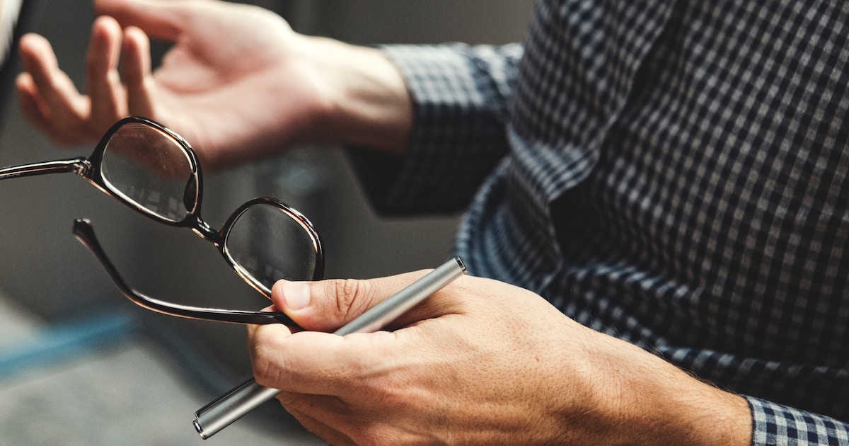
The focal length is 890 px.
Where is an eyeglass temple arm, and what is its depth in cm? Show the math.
Position in the image: (168, 306)
Edge pixels: (75, 235), (296, 326)
Span in the image = sqrt((296 - 75)^2 + (326 - 235)^2) = 239 px
Real span ≈ 10.0 cm
Distance from the camera = focal length * real span / span in the image = 890 * 10.0 / 239 = 37.2 cm
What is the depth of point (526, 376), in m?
0.393
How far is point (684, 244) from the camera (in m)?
0.516
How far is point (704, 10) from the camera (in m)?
0.542
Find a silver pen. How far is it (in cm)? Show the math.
Position in the image: (361, 323)
Edge pixels: (196, 428), (461, 262)
Span in the image = sqrt((461 - 196)^2 + (428 - 262)^2) = 313 px
Real span ≈ 12.9 cm
Distance from the camera = focal length * real span / span in the image = 890 * 12.9 / 313 = 36.7 cm
